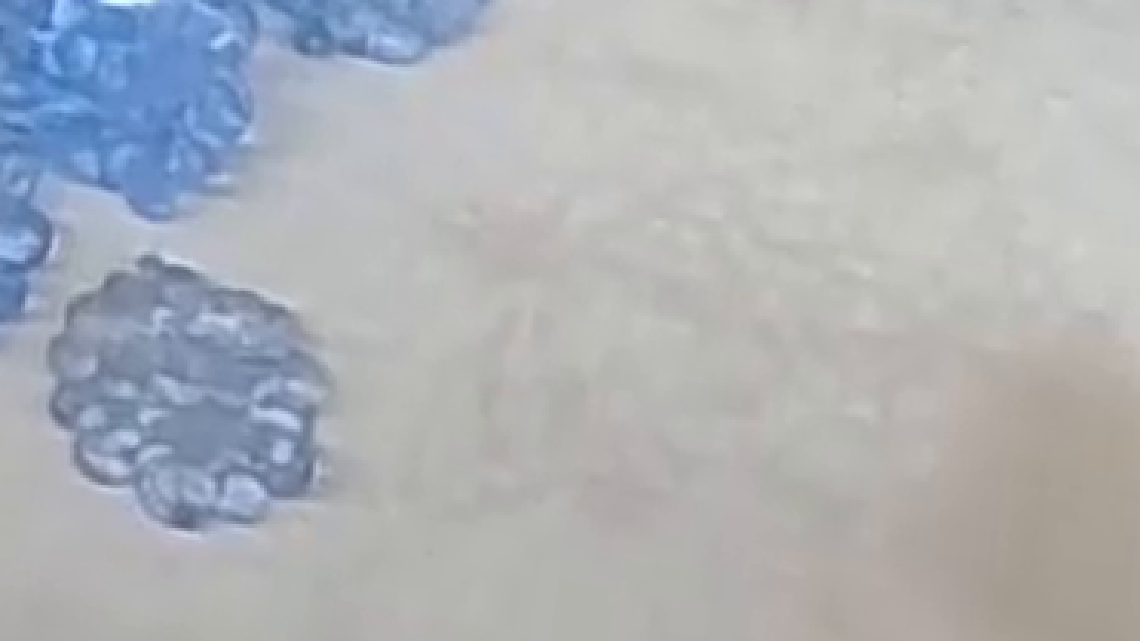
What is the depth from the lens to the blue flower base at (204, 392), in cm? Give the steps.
Edge pixels: (49, 392), (328, 392)
Actual size across the view ≈ 3.8 cm
Apparent size = 328 - 49 = 279 px
Focal length ≈ 2310 px
Depth = focal length * actual size / apparent size = 2310 * 3.8 / 279 = 31.5 cm
